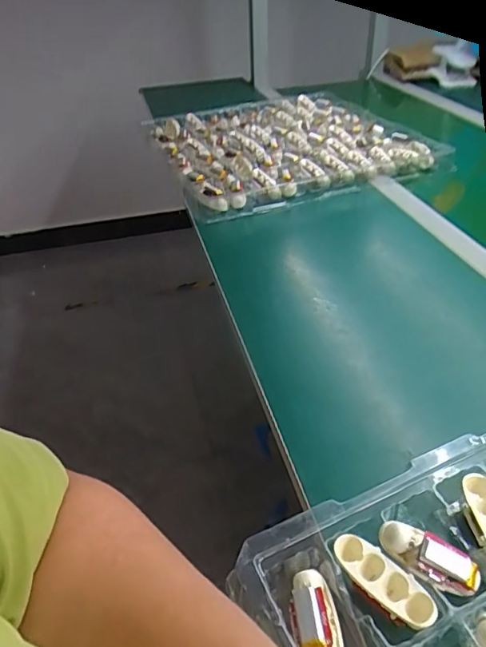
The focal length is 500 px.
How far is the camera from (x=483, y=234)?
4.473ft

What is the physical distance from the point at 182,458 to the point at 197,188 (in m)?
0.733

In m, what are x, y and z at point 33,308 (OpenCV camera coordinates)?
(-0.708, -0.050, 1.693)

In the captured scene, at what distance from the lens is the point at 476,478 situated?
1.136 ft

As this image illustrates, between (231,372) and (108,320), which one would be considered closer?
(231,372)

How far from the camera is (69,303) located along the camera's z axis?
65.66 inches

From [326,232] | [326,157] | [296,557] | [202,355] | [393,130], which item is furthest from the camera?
[202,355]

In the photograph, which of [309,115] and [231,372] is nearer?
[309,115]

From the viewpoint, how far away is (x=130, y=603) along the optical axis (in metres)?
0.227

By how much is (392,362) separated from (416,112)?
0.968 meters

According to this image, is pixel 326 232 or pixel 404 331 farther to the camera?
pixel 326 232

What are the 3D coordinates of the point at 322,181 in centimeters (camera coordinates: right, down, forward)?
(12.0, -21.4, 75.4)

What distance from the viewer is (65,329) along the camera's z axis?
5.408 ft

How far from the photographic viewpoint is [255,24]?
3.640 feet

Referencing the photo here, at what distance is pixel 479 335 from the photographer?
494 millimetres

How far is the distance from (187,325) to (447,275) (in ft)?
3.596

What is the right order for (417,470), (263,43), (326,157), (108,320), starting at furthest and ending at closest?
1. (108,320)
2. (263,43)
3. (326,157)
4. (417,470)

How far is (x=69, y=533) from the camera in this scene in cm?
26.0

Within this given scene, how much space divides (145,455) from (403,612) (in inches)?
41.34

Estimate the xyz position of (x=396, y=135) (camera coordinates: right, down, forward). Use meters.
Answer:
(0.264, -0.323, 0.858)

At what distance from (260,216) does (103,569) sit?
0.565 meters

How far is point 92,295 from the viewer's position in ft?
5.485
